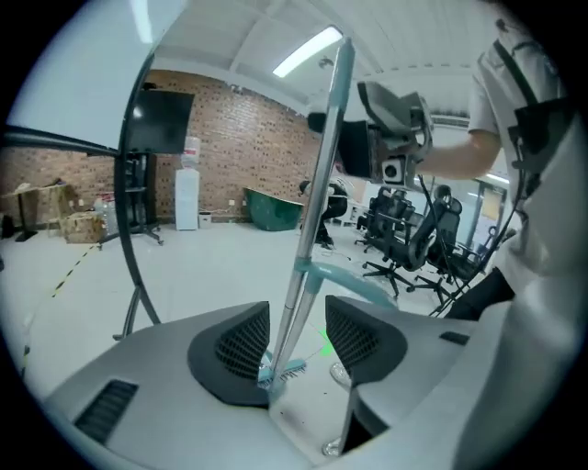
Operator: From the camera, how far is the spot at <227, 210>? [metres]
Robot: About 2.299 metres from the camera.
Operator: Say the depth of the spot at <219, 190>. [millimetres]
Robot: About 2103 millimetres from the camera.
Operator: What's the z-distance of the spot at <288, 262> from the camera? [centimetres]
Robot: Approximately 151.2 centimetres.
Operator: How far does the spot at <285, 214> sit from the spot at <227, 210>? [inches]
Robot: 40.9 inches or so.
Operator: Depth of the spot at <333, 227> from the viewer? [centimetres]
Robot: Estimated at 367.3 centimetres.
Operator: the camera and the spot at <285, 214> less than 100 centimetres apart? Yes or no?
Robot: No.
